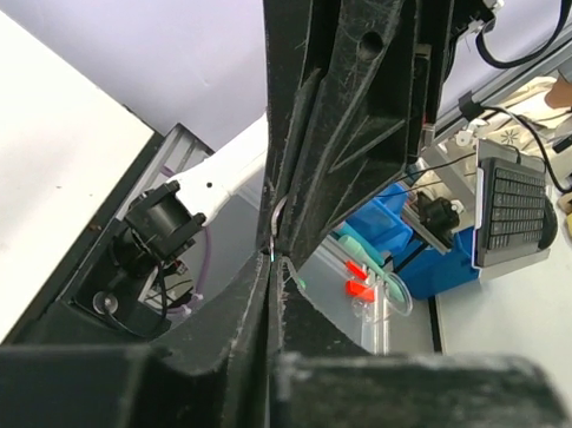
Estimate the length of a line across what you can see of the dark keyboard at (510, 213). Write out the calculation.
Physical size ≈ 12.7 cm
Endpoints: (508, 251), (514, 164)
Size in pixels = √((514 − 508)² + (251 − 164)²) = 87 px
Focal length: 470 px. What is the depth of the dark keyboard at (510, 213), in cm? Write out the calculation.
Depth = focal length × physical size ÷ size in pixels = 470 × 12.7 ÷ 87 = 68.6 cm
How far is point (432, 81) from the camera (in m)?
0.186
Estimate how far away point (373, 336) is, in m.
0.898
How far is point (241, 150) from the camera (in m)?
0.508
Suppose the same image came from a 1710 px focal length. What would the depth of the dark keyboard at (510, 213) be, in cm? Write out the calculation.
Depth = focal length × physical size ÷ size in pixels = 1710 × 12.7 ÷ 87 = 249.6 cm
